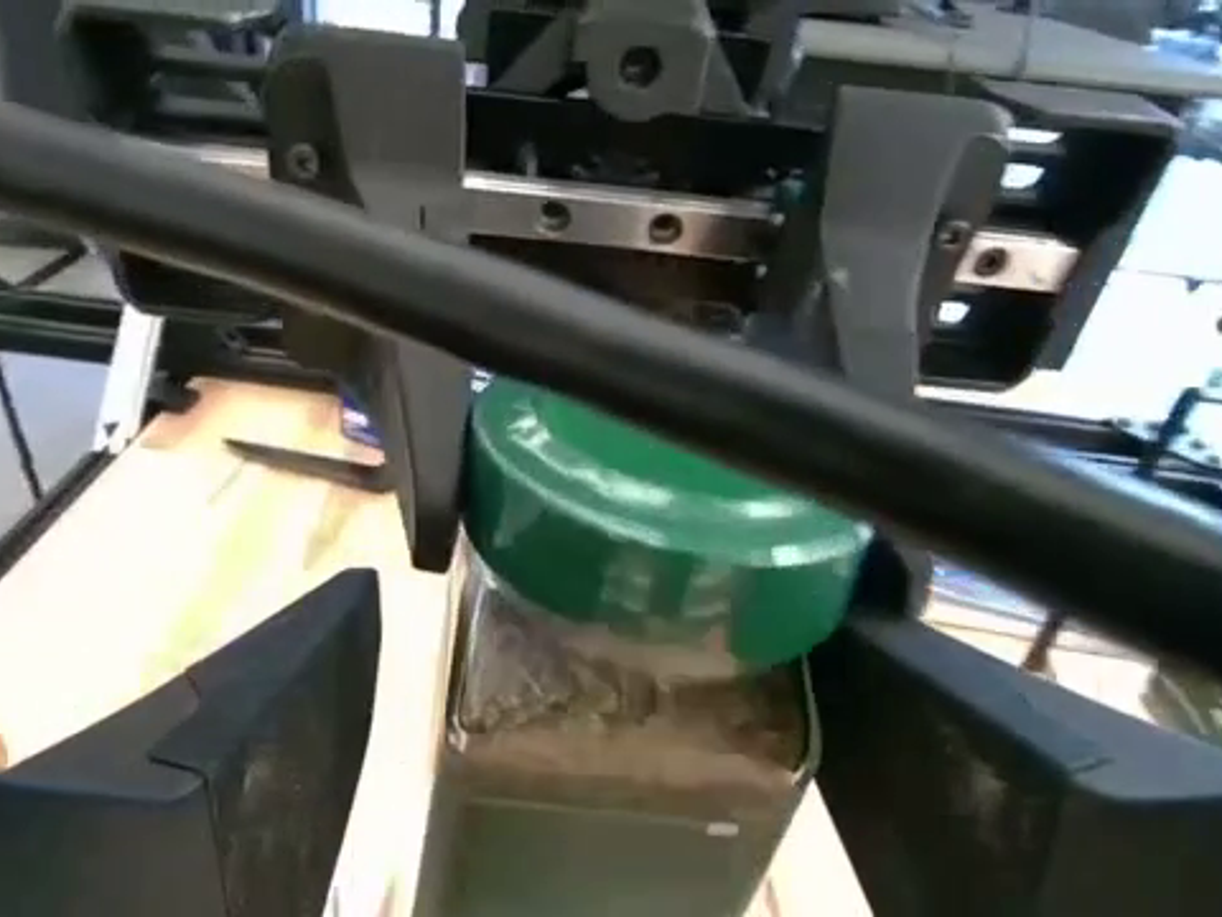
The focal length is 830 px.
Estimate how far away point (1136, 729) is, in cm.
6.4
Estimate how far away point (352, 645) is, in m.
0.091
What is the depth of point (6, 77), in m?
2.524
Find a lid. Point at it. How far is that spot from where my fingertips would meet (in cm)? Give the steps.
Where the fingertips would meet: pixel (580, 603), depth ~ 10.9 cm
Lid: pixel (647, 543), depth ~ 7.3 cm
Forward = object depth - fingertip depth = 7.3 - 10.9 = -3.6 cm
Right of the fingertips ~ 0.3 cm
Down from the fingertips ~ -1.1 cm
Total distance = sqrt(forward**2 + right**2 + down**2) = sqrt((-3.6)**2 + 0.3**2 + (-1.1)**2) = 3.8 cm
